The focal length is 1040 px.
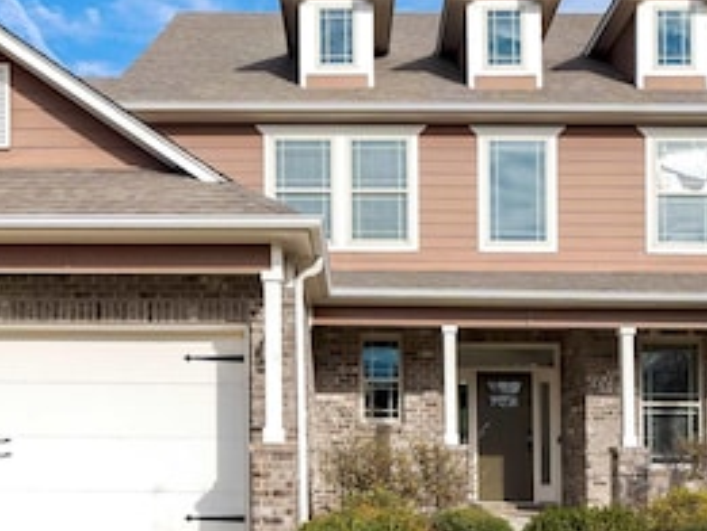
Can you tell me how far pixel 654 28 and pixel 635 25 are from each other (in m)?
0.28

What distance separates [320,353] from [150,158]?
479 cm

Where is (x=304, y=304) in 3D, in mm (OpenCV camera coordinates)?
(-581, 465, 12217)

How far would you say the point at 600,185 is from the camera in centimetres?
1512

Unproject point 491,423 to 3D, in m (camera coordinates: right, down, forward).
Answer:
(2.07, 2.38, 15.55)

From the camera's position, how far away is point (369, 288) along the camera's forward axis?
1369cm

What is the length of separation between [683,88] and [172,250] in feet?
29.6

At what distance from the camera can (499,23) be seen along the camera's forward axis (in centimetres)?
1566

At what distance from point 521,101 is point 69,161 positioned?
6.85 metres

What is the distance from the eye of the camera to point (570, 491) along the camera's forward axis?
15.0m

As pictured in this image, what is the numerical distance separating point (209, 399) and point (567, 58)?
968 centimetres

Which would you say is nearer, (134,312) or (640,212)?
(134,312)

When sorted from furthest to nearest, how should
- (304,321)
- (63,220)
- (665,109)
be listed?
(665,109) → (304,321) → (63,220)

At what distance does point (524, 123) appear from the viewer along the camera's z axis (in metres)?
15.1

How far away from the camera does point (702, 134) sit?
1512 centimetres

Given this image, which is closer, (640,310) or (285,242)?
(285,242)

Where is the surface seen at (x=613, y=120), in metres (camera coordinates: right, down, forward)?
(3.73, -2.08, 15.03)

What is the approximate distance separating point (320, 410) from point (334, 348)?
2.97 feet

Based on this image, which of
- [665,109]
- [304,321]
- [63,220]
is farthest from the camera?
[665,109]

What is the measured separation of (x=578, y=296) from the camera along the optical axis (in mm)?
13650

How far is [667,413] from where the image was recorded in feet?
49.3

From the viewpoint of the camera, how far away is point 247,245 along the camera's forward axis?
9.65m

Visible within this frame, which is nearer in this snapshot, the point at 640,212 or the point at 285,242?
the point at 285,242
